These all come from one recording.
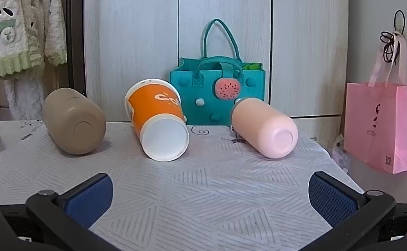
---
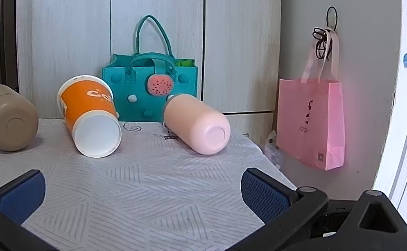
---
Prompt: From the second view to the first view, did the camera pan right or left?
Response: left

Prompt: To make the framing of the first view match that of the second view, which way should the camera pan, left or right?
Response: right

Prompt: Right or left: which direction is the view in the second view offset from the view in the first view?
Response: right

